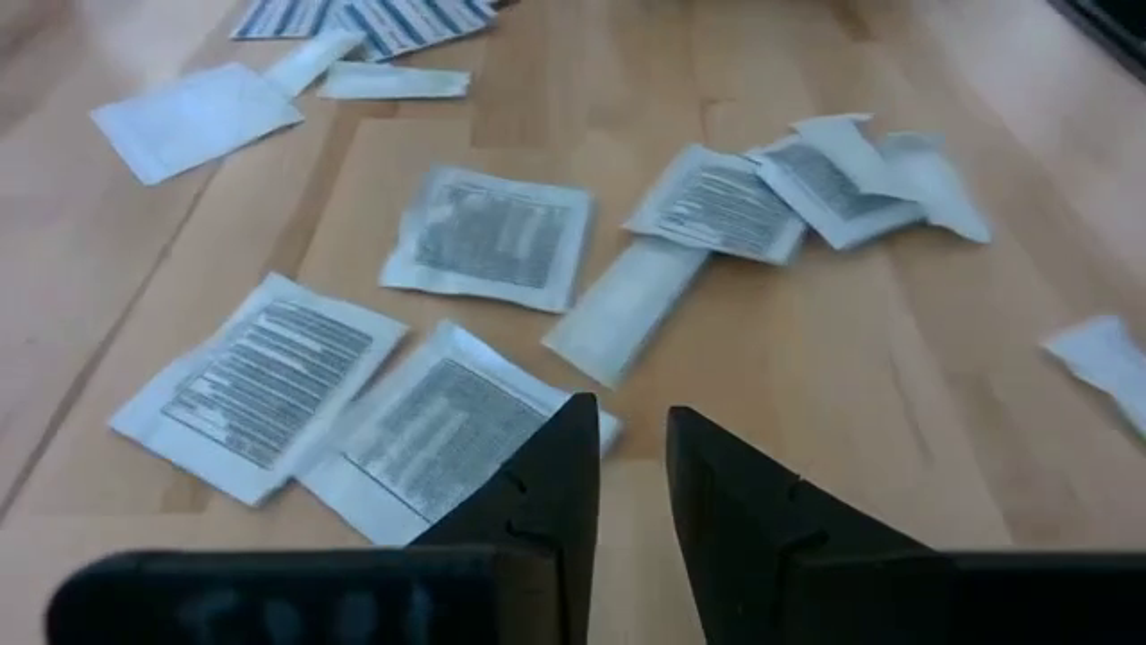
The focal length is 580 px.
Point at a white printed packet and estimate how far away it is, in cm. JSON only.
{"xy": [233, 414], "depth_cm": 14.0}
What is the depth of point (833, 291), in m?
0.165
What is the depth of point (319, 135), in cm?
21.4
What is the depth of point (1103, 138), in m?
0.210
